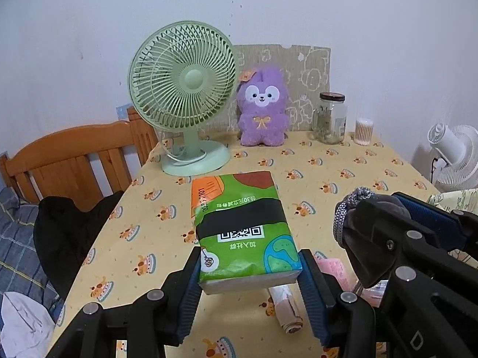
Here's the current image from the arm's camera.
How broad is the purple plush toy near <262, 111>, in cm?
Best guess: 13.1 centimeters.

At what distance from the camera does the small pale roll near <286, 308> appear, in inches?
Roughly 8.0 inches from the viewpoint.

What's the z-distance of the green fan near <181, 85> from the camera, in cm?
Estimated at 34.2 centimeters.

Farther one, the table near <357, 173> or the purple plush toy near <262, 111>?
The purple plush toy lies farther out.

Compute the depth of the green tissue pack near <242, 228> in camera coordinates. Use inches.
4.6 inches, roughly.

